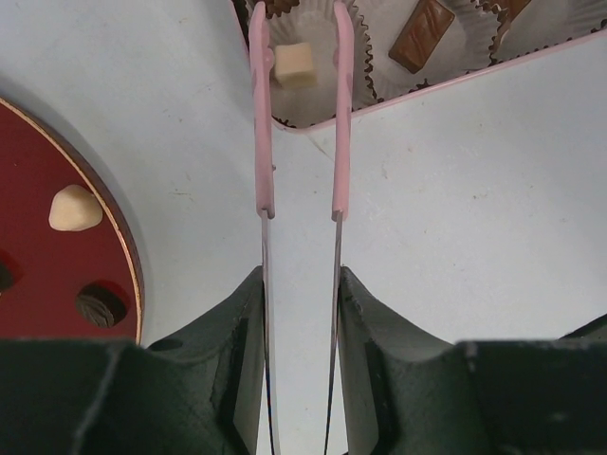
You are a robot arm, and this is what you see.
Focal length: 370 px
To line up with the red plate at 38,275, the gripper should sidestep left.
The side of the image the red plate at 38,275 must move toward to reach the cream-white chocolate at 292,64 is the right.
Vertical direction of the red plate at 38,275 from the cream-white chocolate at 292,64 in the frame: down
